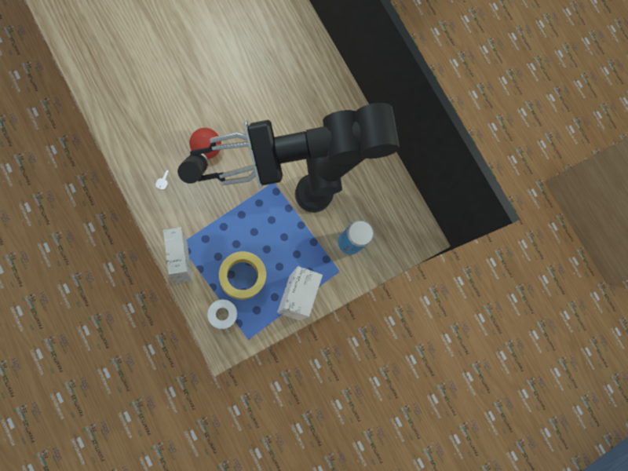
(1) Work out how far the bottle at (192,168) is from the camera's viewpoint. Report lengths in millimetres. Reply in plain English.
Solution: 983 mm or so.
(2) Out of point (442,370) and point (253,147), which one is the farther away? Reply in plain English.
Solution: Farther: point (442,370)
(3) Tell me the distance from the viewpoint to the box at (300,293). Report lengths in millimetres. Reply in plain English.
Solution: 1136 mm.
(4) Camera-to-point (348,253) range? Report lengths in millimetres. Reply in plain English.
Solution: Roughly 1329 mm from the viewpoint.
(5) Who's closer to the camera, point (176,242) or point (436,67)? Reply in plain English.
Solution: Point (176,242) is closer to the camera.
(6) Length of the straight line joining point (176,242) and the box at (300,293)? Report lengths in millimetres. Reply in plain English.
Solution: Around 293 mm.
